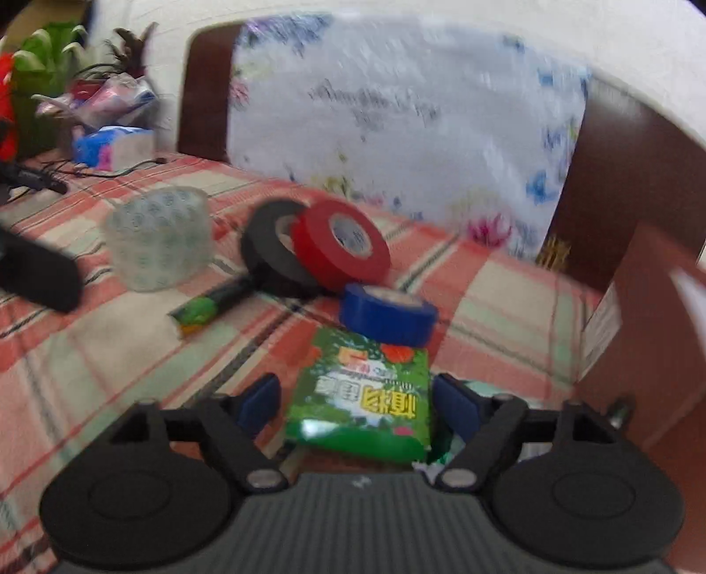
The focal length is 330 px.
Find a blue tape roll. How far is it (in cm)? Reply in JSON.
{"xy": [388, 315], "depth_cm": 16.5}
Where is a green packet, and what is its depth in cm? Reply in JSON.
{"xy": [361, 393], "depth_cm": 13.4}
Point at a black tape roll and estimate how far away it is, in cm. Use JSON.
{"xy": [276, 270], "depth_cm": 18.7}
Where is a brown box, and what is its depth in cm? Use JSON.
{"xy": [636, 337], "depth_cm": 11.9}
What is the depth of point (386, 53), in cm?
28.9
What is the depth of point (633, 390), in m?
0.099
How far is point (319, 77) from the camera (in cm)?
33.2
